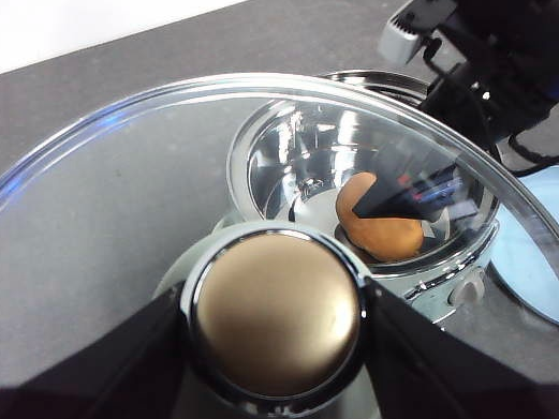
the lid at pixel (85, 227) camera distance:
57.1 centimeters
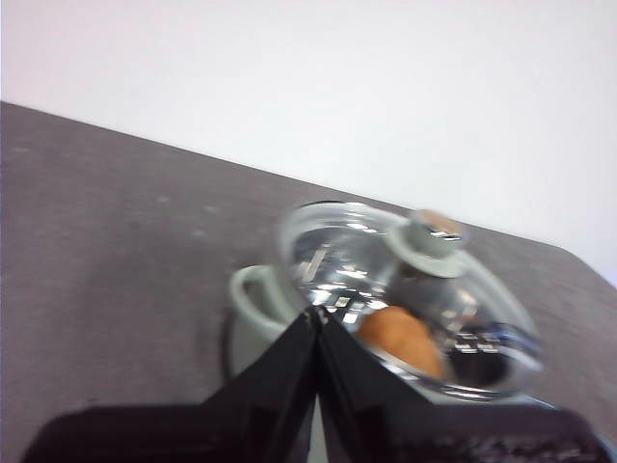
the potato at pixel (404, 340) camera distance:
36.2 centimeters
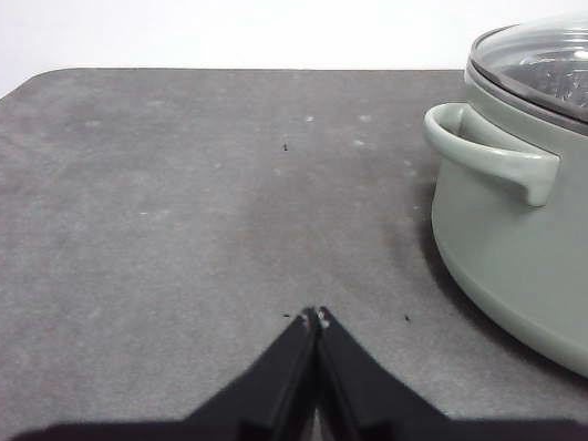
the dark table at pixel (174, 211) camera distance:
40.9 centimeters
